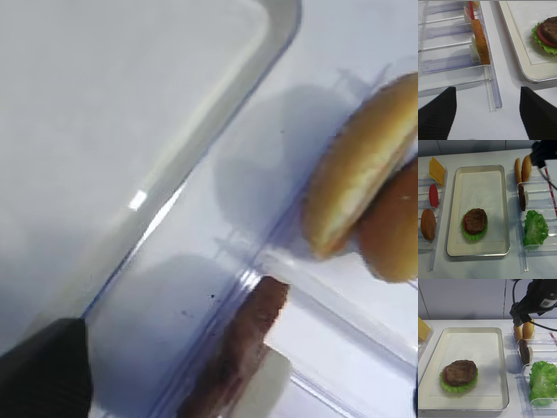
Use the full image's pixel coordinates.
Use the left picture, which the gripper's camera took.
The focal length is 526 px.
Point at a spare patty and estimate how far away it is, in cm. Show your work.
Pixel: (227, 376)
Endpoints: (204, 367), (240, 389)
Size in the image = sqrt((240 - 204)**2 + (389 - 367)**2) = 42 px
Actual size ~ 1.6 cm
Distance = focal length * actual size / size in the image = 526 * 1.6 / 42 = 20.0 cm
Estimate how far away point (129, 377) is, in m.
0.272
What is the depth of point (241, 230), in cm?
28.7
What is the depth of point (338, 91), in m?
0.302
